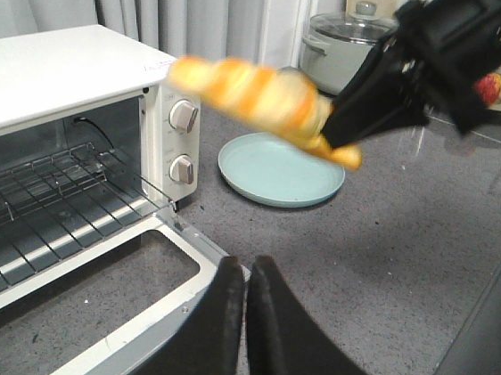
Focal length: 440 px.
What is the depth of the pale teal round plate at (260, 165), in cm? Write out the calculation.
Physical size: about 18.5 cm
Edges: (221, 149), (328, 197)
Size in the image = sqrt((328 - 221)^2 + (197 - 149)^2) = 117 px
Depth = focal length * physical size / size in the image = 440 * 18.5 / 117 = 69.6 cm
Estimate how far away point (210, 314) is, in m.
0.083
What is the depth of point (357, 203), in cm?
65.2
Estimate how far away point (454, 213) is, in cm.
65.4
